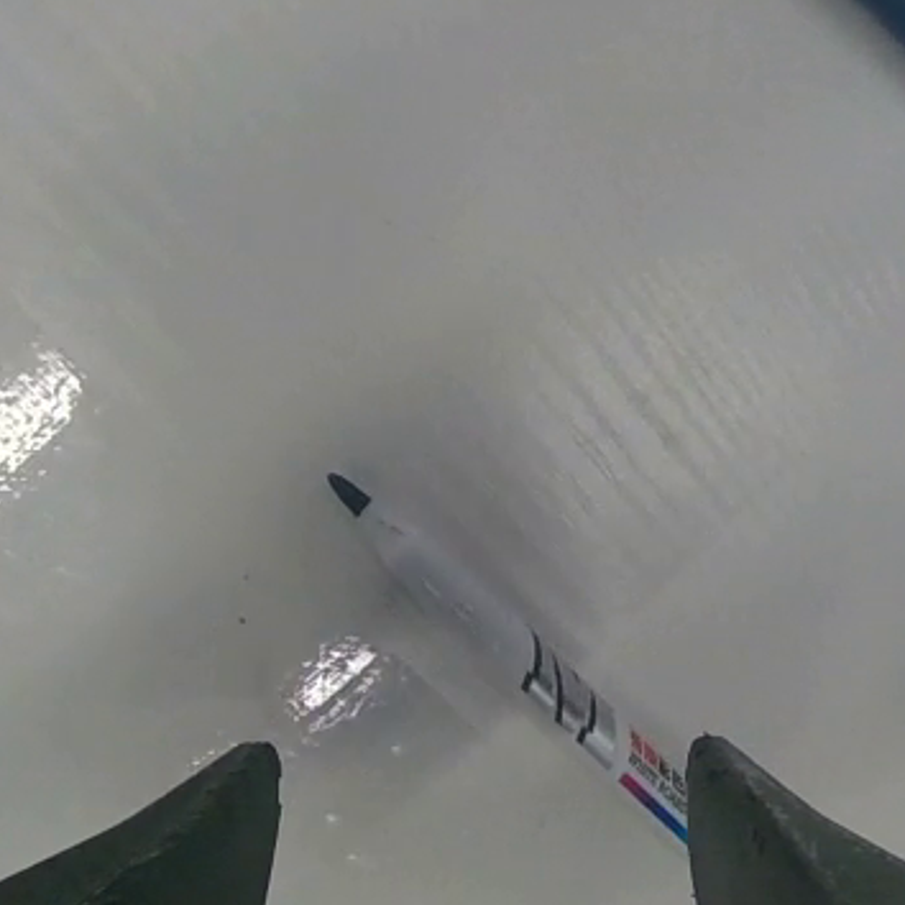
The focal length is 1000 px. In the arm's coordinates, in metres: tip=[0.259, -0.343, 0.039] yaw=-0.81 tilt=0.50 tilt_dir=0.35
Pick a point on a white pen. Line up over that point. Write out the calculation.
White pen: pixel (412, 558)
Going straight down, the gripper lands at: (458, 689)
Gap right in the image ≈ -0.007 m
Gap up in the image ≈ 0.025 m
Image right, in the arm's axes = (cos(yaw), sin(yaw)) = (cos(-0.81), sin(-0.81)) = (0.689, -0.724)
Image up, in the arm's axes = (-sin(yaw), cos(yaw)) = (0.724, 0.689)
Move = gap right × image right + gap up × image up = -0.007 × (0.689, -0.724) + 0.025 × (0.724, 0.689) = (0.013, 0.022) m
New position = tip + move = (0.259, -0.343) + (0.013, 0.022) = (0.272, -0.321) m
Distance to move = √(0.013² + 0.022²) = 0.026 m
Lined up to begin with (within 0.02 m)? 0.026 ≥ 0.02, so no
